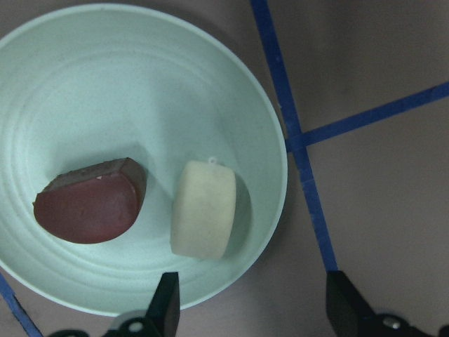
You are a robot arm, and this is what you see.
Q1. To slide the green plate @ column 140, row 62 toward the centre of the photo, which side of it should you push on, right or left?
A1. left

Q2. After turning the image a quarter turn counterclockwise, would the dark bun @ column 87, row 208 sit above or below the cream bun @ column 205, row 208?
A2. below

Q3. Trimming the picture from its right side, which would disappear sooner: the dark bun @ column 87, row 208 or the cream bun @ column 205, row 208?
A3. the cream bun

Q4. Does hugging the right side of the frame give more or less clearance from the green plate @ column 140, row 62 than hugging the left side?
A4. more

